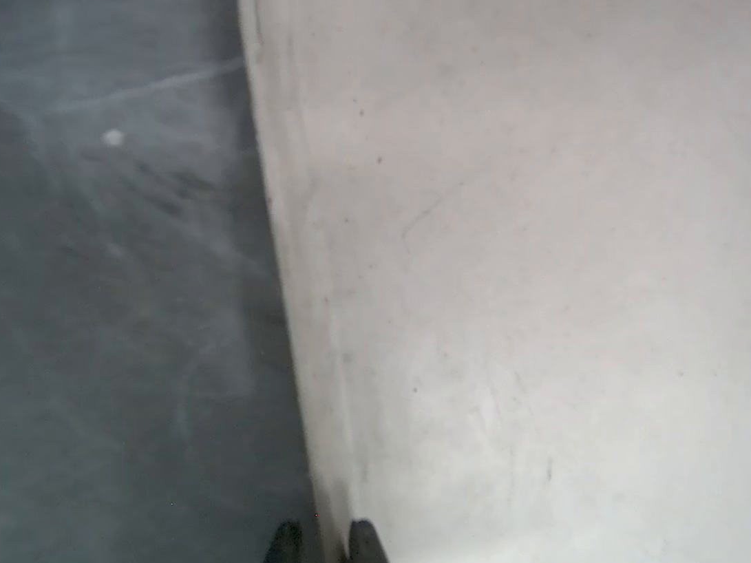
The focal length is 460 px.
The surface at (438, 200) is 0 cm above the table.
